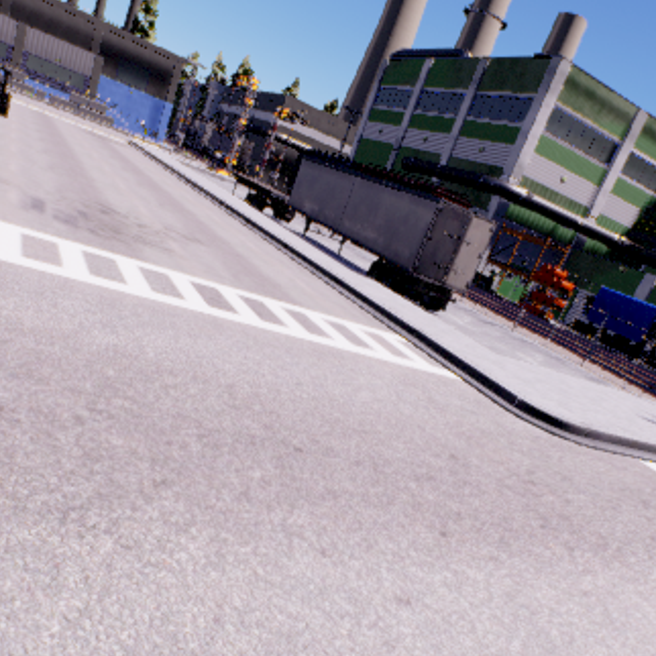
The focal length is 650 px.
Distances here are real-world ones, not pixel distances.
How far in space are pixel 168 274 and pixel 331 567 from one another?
9694mm

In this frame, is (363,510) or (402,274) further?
(402,274)

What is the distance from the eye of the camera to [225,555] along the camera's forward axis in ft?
15.3

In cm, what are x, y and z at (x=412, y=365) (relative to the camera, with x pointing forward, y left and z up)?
(1391, -180, -87)

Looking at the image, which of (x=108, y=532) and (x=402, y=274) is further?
(x=402, y=274)

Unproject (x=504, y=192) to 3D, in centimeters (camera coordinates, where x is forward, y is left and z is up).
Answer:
(4493, -1165, 857)

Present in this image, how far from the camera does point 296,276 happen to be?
66.8 ft

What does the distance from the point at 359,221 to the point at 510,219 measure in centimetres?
2104

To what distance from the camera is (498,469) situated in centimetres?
910

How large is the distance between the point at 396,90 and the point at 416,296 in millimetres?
40397

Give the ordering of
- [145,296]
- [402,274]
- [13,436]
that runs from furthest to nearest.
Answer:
[402,274], [145,296], [13,436]

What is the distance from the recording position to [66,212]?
52.6ft

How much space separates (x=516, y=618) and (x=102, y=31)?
94356 millimetres

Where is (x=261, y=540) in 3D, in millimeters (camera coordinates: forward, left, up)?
(5026, 532, -1719)

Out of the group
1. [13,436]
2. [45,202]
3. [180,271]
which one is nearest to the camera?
[13,436]

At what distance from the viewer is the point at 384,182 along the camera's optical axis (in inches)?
1118

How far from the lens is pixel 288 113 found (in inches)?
3282

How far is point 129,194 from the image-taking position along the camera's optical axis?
24306 mm

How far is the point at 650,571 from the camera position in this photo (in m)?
7.43

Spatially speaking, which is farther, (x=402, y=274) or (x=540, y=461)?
(x=402, y=274)

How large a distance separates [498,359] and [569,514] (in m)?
9.36

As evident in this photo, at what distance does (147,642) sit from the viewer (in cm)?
353

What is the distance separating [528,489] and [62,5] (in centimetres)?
9134
